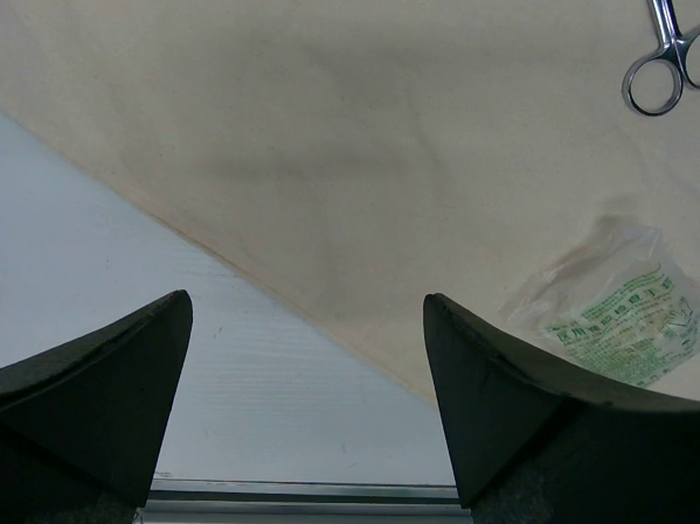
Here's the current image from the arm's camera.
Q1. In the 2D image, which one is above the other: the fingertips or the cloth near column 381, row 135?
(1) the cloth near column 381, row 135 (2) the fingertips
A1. 1

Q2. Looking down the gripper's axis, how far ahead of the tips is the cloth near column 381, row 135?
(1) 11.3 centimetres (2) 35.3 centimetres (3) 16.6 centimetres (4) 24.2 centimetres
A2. 1

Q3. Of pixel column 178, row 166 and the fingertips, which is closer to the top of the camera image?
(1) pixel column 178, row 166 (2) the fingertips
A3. 1

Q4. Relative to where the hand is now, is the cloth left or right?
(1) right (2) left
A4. 1

